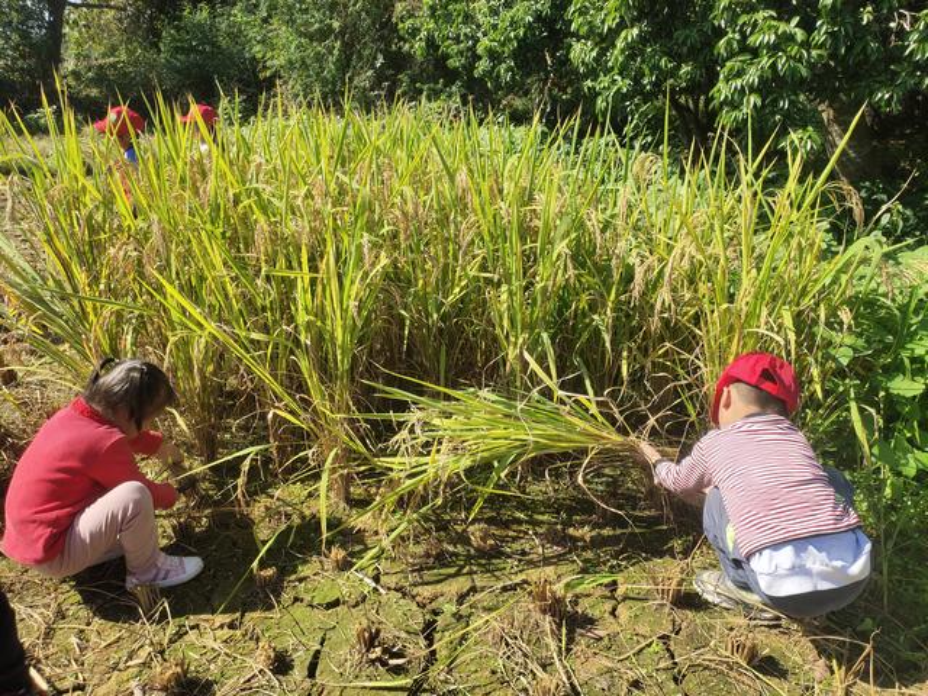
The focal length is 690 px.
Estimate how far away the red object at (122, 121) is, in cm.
293.6
